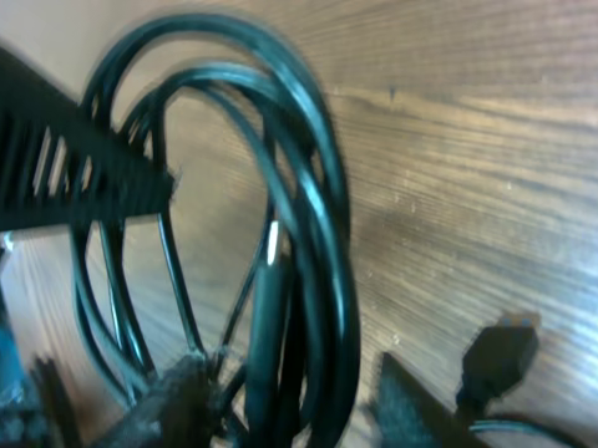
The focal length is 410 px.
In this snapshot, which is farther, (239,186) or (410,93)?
(239,186)

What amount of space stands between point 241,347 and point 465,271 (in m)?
0.157

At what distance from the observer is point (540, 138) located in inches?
7.34

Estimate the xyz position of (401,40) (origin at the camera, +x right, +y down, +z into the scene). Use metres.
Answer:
(0.068, -0.121, 0.264)

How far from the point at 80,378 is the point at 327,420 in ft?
1.344

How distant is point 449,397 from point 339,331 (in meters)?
0.115

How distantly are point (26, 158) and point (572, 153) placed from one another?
0.209 m

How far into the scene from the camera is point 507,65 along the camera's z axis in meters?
0.209

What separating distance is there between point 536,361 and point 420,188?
10.0 centimetres

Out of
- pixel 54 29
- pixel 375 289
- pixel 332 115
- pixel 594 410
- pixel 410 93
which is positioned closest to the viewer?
pixel 594 410

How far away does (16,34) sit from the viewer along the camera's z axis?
0.687 metres

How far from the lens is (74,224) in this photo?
13.1 centimetres

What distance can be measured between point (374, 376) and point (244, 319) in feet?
0.351

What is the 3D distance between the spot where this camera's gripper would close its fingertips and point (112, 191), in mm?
86

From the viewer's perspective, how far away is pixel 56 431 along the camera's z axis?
36.4 centimetres

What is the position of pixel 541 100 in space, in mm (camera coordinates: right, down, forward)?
(116, -59, 192)

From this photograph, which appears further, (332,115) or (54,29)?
(54,29)

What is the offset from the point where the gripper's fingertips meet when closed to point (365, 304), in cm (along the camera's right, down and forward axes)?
(3.6, 0.9, 12.6)

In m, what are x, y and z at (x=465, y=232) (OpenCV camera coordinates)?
(0.081, 0.004, 0.197)

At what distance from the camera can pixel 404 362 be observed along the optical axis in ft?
0.645

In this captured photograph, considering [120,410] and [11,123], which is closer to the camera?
[11,123]

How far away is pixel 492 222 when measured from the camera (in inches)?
7.44

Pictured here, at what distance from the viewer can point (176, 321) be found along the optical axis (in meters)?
0.333

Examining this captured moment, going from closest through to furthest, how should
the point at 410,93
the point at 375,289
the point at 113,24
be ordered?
1. the point at 375,289
2. the point at 410,93
3. the point at 113,24

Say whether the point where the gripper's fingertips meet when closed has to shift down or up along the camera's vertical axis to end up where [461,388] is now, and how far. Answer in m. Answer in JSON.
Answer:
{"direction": "down", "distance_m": 0.037}

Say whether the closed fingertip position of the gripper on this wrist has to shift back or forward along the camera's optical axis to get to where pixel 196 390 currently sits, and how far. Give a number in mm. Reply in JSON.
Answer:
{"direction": "back", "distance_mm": 21}

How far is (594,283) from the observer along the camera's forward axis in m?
0.156
